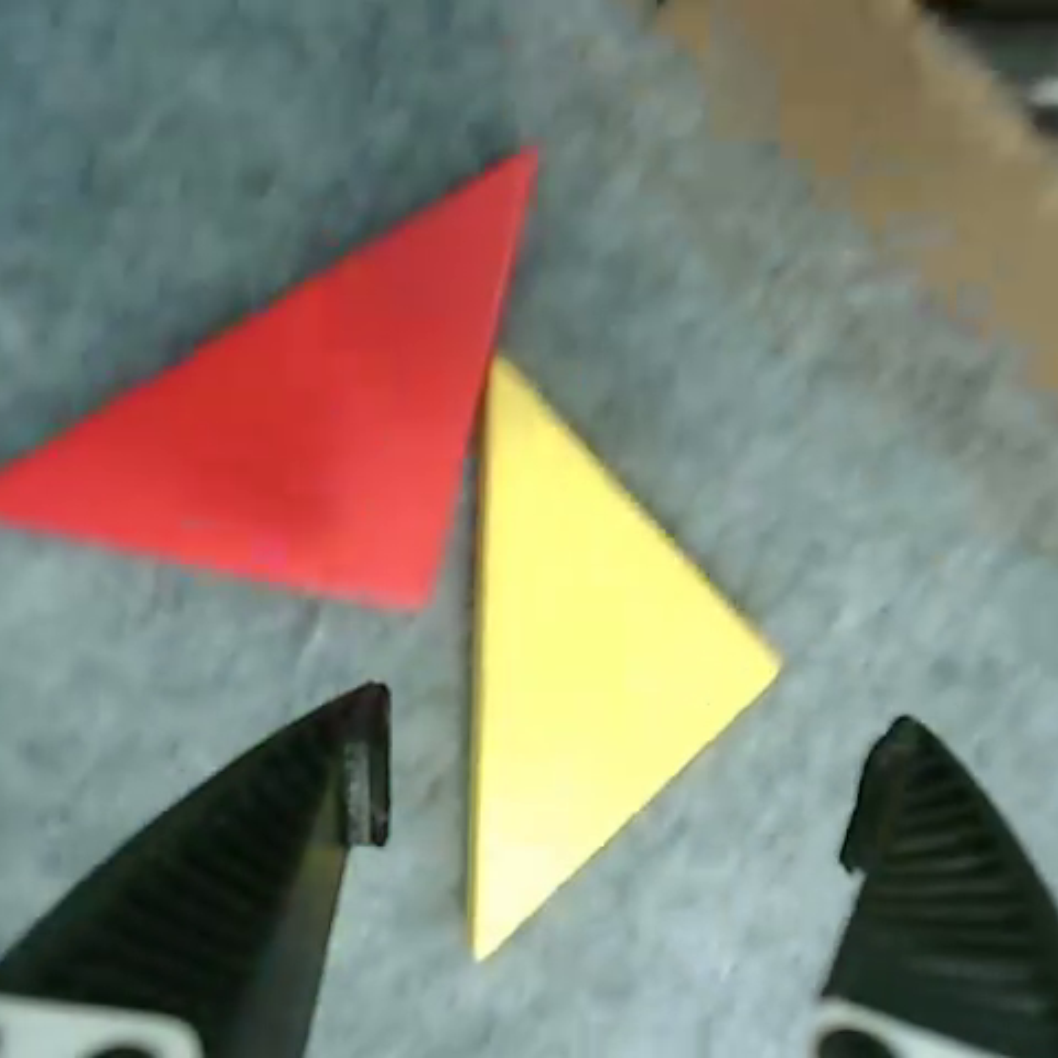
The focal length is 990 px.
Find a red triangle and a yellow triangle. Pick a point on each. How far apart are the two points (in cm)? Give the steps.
Red triangle: at (292, 457), depth ≈ 14.6 cm
Yellow triangle: at (616, 662), depth ≈ 16.3 cm
Difference in the image plane ≈ 6.0 cm
Depth difference = 16.3 − 14.6 = 1.7 cm
Distance = √(difference in the image plane² + depth difference²) = √(6.0² + 1.7²) = 6.2 cm
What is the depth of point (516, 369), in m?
0.156
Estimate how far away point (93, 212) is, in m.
0.143
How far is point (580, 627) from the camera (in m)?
0.161
